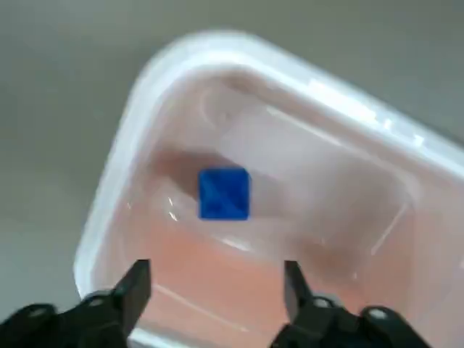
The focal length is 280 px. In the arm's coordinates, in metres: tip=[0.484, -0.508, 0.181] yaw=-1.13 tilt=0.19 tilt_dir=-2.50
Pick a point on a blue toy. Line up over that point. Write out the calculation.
Blue toy: pixel (224, 193)
Where the gripper would land: (222, 180)
Error right in the picture ≈ 0.002 m
Error up in the picture ≈ -0.014 m
Picture right, in the arm's axes = (cos(yaw), sin(yaw)) = (cos(-1.13), sin(-1.13)) = (0.427, -0.904)
Picture up, in the arm's axes = (-sin(yaw), cos(yaw)) = (0.904, 0.427)
Move = error right · picture right + error up · picture up = 0.002 · (0.427, -0.904) + (-0.014) · (0.904, 0.427) = (-0.012, -0.008) m
Target = tip + move = (0.484, -0.508) + (-0.012, -0.008) = (0.472, -0.516) m
Distance to move = √((-0.012)² + (-0.008)²) = 0.014 m
Lined up already (within 0.02 m)? 0.014 < 0.02, so yes
